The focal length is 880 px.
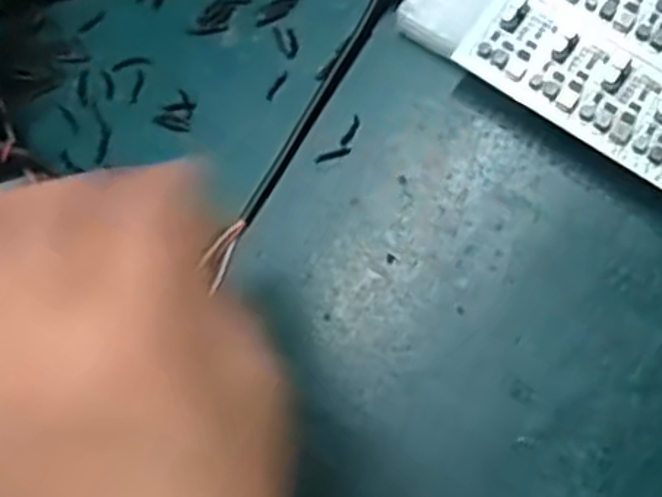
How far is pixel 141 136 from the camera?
14.61 inches

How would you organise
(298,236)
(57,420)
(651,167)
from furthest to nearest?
1. (298,236)
2. (651,167)
3. (57,420)

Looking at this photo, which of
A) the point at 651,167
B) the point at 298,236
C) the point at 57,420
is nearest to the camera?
the point at 57,420

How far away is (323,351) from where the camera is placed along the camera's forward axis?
1.114ft

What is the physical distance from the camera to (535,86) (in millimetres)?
328

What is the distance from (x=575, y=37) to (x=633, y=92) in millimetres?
32

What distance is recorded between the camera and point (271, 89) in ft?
1.203

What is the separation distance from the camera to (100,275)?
0.217 m

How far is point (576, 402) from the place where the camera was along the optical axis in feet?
1.047

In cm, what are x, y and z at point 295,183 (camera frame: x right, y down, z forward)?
(-1.3, -2.6, 35.4)

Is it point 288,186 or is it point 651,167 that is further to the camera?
point 288,186

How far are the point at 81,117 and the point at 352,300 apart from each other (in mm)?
138

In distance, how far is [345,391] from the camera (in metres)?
0.334

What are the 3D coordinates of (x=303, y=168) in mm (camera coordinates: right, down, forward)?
(-11, -32, 355)

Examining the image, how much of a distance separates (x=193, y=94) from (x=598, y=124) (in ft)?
0.544

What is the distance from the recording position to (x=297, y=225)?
0.351 metres

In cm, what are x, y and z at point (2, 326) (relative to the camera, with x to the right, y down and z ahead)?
(-7.5, 1.8, 21.6)

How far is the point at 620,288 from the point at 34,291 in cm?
20.9

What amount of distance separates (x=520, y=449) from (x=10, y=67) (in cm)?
25.8

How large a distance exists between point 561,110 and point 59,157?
203 mm

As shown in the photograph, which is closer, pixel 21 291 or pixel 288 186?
pixel 21 291

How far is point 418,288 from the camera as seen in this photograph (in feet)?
1.112

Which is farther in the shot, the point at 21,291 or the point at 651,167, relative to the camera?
the point at 651,167
